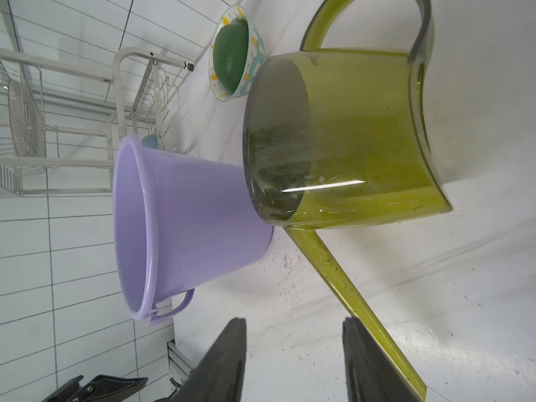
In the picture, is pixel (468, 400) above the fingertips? No.
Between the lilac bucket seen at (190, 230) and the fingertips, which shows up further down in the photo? The fingertips.
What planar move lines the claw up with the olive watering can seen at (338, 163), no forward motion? 31 millimetres right / 36 millimetres up.
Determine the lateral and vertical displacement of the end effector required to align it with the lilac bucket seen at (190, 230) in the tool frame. 113 millimetres left / 48 millimetres down.
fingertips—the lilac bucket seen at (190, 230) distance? 187 millimetres.
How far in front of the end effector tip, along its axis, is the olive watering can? 100 millimetres.
